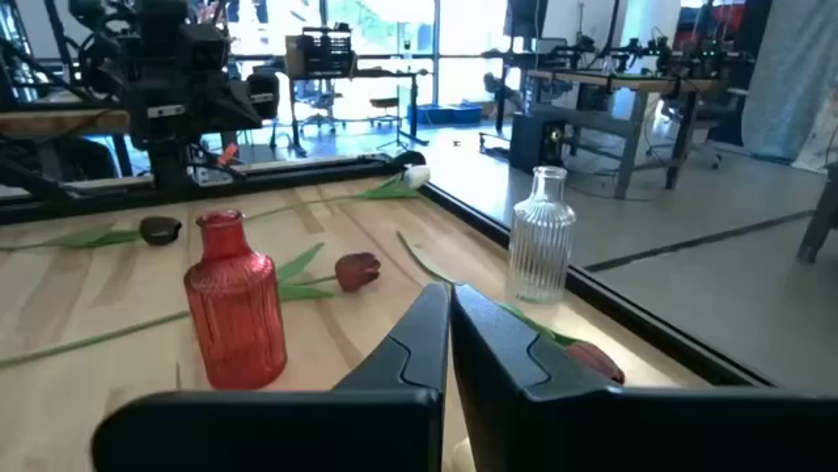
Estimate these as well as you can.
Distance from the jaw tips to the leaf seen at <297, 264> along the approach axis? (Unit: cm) 30.5 cm
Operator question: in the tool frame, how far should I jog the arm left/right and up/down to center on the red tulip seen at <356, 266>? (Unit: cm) Left 7.0 cm / down 12.3 cm
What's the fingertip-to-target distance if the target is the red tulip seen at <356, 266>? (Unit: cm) 31.6 cm
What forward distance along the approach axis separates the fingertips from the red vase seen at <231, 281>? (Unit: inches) 5.9 in
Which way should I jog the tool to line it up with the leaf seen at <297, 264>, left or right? Left
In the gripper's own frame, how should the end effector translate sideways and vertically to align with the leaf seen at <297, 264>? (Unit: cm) Left 13.4 cm / down 13.1 cm
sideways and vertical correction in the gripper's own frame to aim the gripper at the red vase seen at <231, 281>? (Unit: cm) Left 13.1 cm / down 7.1 cm
